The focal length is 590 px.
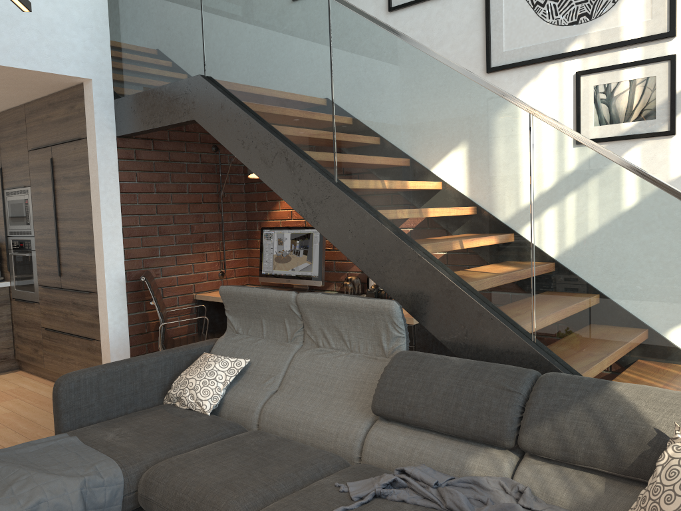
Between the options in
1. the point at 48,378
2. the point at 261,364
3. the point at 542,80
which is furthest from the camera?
the point at 48,378

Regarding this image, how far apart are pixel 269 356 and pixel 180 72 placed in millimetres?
1995

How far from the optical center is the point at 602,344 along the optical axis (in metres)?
2.26

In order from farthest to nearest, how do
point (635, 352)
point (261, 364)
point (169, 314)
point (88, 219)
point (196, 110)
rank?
point (169, 314) > point (88, 219) > point (196, 110) > point (261, 364) > point (635, 352)

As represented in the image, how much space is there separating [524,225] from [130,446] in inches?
75.6

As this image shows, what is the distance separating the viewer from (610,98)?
3.23 meters

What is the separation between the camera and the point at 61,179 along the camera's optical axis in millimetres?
4651

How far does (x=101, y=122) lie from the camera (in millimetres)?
4277

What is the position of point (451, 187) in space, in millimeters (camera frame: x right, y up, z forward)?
(496, 303, 2625)

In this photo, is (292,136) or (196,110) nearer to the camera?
(292,136)

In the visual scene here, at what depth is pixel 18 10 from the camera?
3835 millimetres

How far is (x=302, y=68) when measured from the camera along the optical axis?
124 inches

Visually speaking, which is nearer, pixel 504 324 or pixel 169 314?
pixel 504 324

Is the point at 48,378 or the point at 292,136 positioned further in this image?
the point at 48,378

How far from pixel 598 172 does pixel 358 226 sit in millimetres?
1146

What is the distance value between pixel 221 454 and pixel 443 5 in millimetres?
3069

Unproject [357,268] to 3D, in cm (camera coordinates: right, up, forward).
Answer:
(13, -10, 452)

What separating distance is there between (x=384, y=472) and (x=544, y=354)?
792 mm

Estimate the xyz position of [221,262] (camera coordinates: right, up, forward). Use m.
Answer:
(-1.03, -0.06, 5.14)

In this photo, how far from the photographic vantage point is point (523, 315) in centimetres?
245

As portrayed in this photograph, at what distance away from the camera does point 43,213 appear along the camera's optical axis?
193 inches

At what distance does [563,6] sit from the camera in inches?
132

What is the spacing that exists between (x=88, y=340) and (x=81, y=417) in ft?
5.90
